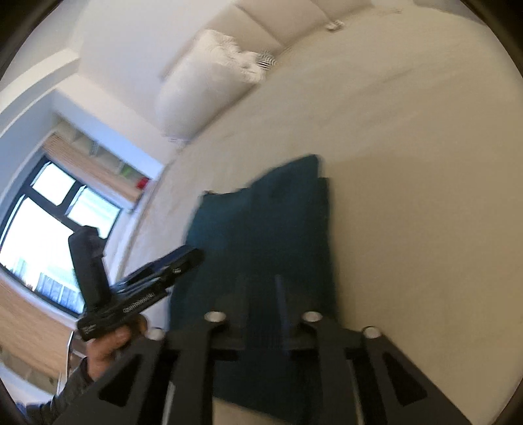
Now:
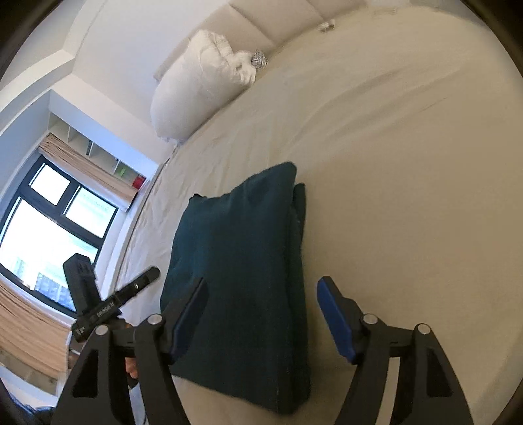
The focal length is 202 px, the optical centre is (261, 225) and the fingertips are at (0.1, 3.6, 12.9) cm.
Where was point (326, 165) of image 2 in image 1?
[348, 159]
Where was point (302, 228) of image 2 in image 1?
[326, 223]
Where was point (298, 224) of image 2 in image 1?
[325, 220]
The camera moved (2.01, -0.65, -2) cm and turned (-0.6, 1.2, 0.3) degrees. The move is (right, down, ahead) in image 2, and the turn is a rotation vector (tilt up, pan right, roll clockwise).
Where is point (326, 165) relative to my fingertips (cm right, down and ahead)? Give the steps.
Match in image 1: (348, 159)
Lens distortion: too large to triangulate
Depth: about 25.7 cm
Right of the camera: about 8.9 cm
Down from the camera: about -8.2 cm
From the fingertips = (right, down, depth) - fingertips = (8.9, -8.2, 25.7) - (0.1, 3.6, 12.9) = (8.8, -11.8, 12.8) cm
Between the fingers? no
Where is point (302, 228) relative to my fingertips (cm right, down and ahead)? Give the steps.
Match in image 1: (326, 223)
Lens distortion: too large to triangulate
Depth: about 22.5 cm
Right of the camera = (x - centre x) * depth / focal length = (302 - 261) * 22.5 / 202 = 4.6 cm
Down from the camera = (y - centre y) * depth / focal length = (228 - 225) * 22.5 / 202 = 0.3 cm
From the fingertips = (right, down, depth) - fingertips = (4.6, 0.3, 22.5) - (0.1, 3.6, 12.9) = (4.5, -3.3, 9.6) cm
Between the fingers? no
